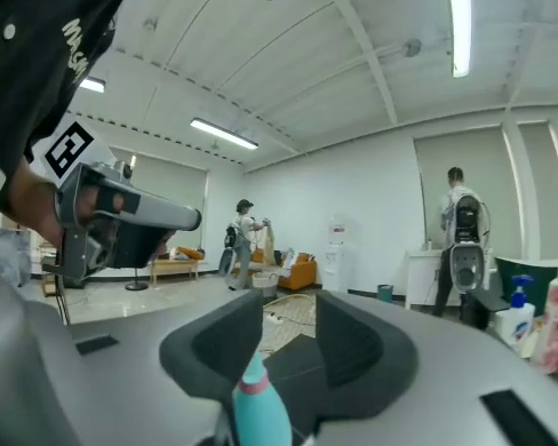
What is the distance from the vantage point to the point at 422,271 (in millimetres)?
1633

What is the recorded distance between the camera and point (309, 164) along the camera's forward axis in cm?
331.5

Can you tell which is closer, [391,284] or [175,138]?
[391,284]

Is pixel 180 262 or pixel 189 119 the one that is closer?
pixel 189 119

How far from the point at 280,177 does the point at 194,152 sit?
6.948 ft

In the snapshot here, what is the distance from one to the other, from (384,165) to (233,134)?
2427 mm

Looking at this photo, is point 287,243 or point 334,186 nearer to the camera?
point 334,186

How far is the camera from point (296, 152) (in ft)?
10.730

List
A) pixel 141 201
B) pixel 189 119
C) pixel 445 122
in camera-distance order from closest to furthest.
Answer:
pixel 141 201 → pixel 445 122 → pixel 189 119

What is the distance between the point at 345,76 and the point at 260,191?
3141 mm

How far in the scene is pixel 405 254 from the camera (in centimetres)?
211.8

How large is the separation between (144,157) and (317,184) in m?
3.654

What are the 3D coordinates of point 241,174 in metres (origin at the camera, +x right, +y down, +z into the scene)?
(-1.049, -1.344, 4.661)

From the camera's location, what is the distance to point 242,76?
1632mm

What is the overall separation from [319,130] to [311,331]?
3.069 metres

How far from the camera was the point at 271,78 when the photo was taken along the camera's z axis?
5.483 feet

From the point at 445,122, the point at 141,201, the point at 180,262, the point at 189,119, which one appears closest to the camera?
the point at 141,201

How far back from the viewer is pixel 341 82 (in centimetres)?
164.4

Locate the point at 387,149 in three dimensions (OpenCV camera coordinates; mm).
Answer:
(1730, -1172, 2313)

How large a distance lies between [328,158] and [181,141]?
3.079 metres

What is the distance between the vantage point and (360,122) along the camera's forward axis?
2.419 meters

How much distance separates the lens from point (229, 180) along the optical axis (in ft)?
14.476

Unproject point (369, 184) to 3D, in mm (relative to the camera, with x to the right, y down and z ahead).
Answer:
(1461, -605, 2509)
